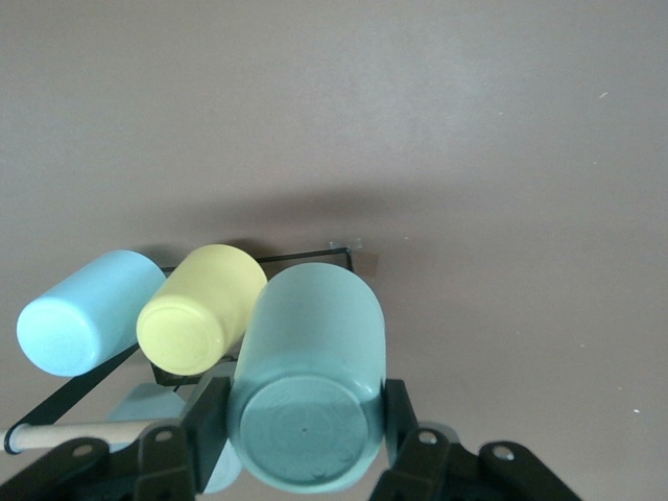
**Estimate how far the mint cup at (309, 365) lies from the blue cup at (90, 326) in the physical scene. A rough figure will do.**
8 inches

**Tell me which of the blue cup at (90, 326) and the mint cup at (309, 365) is more distant from the lens.**
the blue cup

**Depth reading at the yellow cup at (204, 325)? A rough figure will do.**
10 inches

**Which of the two, the spot at pixel (117, 446) or the spot at pixel (218, 232), is further from the camera?**
the spot at pixel (218, 232)

**is the spot at pixel (275, 56) closer than 10 inches to the camera
Write 1 for yes and 0 for no.**
0

**The spot at pixel (7, 349) or the spot at pixel (302, 193): which one is nearer the camera?**
the spot at pixel (302, 193)

